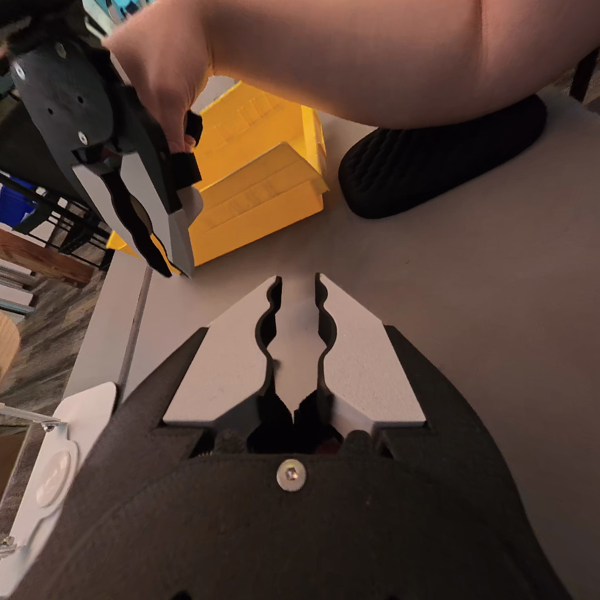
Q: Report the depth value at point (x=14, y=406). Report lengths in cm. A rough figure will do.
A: About 223cm from the camera.
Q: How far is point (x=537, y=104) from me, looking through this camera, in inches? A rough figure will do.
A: It's roughly 9in from the lens.
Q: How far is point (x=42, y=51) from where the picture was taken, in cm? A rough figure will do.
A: About 14cm.
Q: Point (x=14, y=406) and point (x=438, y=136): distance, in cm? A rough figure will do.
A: Around 350cm.
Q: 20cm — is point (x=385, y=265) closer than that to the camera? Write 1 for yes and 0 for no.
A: 0
